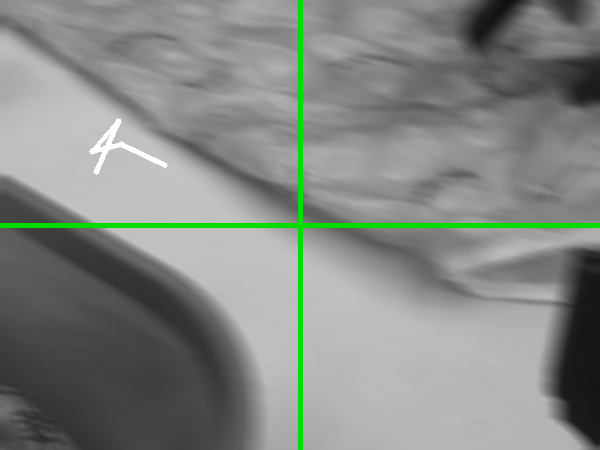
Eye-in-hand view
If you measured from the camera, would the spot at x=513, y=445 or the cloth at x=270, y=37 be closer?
The spot at x=513, y=445
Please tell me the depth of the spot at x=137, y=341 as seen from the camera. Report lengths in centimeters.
~14.6 centimeters
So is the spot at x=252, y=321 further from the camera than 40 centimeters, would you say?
No
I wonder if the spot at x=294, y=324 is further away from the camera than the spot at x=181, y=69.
No
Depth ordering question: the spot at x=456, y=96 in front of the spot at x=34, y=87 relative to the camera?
No
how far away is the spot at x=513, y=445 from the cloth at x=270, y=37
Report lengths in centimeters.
~27.7 centimeters
